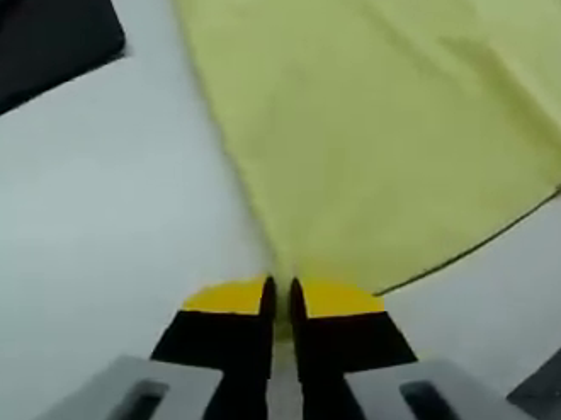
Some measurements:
Q1. Estimate, in the real 3D scene, the distance from the point at [133, 90] to the point at [441, 296]. In m, please.
A1. 0.164

Q2. quick q: the yellow garment located at [383, 50] farther from cam than the point at [441, 296]? Reply YES or NO.
A2. YES.

Q3. Where along the depth axis is the point at [133, 90], counting from the camera in m?
A3. 0.154

Q4. What is the direct line distance between the point at [65, 325] and the yellow garment located at [383, 50] in m?
A4. 0.195

Q5. How much is the distance from the point at [184, 366] to the point at [393, 164] in m?
A5. 0.113

Q6. The point at [192, 218] — depth in m?
A6. 0.139

